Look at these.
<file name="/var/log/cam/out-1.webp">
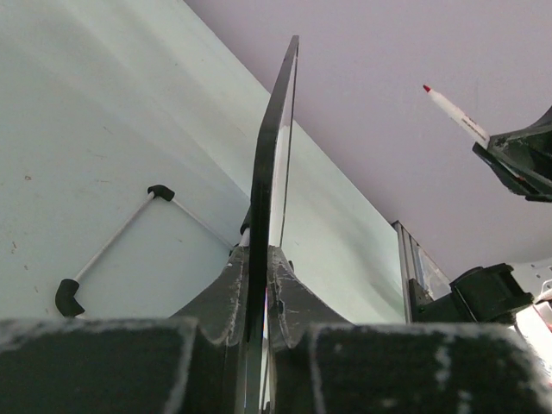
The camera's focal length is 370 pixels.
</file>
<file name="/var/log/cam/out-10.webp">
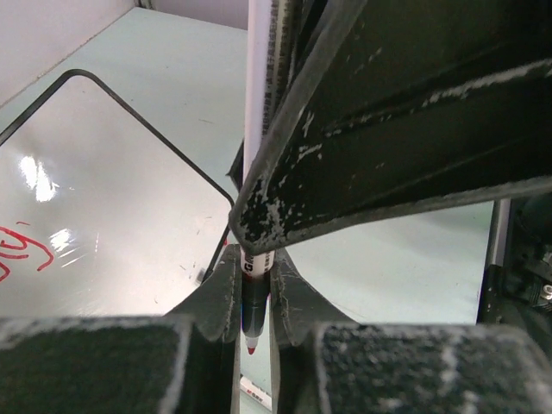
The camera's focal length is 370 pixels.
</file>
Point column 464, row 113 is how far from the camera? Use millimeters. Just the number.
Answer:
69
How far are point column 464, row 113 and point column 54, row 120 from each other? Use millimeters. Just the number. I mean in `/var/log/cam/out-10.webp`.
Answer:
311
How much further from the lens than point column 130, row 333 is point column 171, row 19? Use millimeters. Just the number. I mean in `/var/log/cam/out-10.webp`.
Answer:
674
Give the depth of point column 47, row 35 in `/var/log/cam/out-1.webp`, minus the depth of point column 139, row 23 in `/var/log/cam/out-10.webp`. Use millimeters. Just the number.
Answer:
-338
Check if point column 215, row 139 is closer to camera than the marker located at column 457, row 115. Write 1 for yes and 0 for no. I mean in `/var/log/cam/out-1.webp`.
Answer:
0
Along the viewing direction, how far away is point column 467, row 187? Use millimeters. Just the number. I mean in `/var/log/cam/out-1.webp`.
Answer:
809
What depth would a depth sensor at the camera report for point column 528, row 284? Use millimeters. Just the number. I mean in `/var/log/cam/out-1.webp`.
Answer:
535
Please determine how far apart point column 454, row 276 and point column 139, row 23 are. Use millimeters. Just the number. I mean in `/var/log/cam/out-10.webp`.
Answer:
692
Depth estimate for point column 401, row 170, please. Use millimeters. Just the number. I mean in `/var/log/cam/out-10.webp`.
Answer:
78
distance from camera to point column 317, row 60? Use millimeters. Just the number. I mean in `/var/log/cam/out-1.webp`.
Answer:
768
